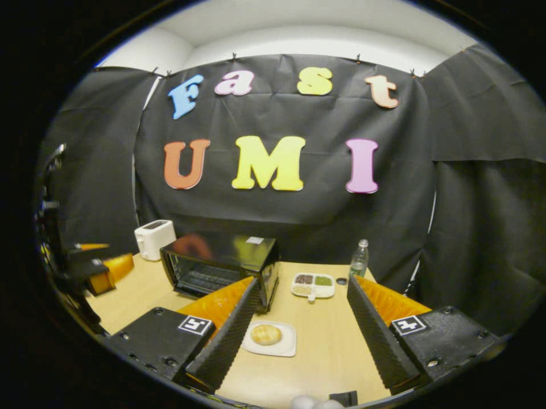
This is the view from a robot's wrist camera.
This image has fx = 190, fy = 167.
### How much distance lies between the spot at x=178, y=167 and the spot at x=421, y=164, point to point (centimetres)? Return JSON.
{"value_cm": 135.7}

### Let me know the depth of the spot at x=206, y=183. Use centimetres. Return JSON.
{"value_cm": 92.2}

### Compare the depth of the spot at x=239, y=86 and the spot at x=383, y=129; which is closer to the camera? Return JSON.
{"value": "spot at x=383, y=129"}

### Distance from the spot at x=383, y=129 to the spot at x=239, y=86 (centimetres)? Return JSON.
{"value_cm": 87.6}

### What is the distance between the camera and the spot at x=178, y=167 (centimetres)? Return JSON.
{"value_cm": 93.7}

### Give the depth of the spot at x=254, y=205 relative to the camera. Use centimetres. Return JSON.
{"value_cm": 90.7}

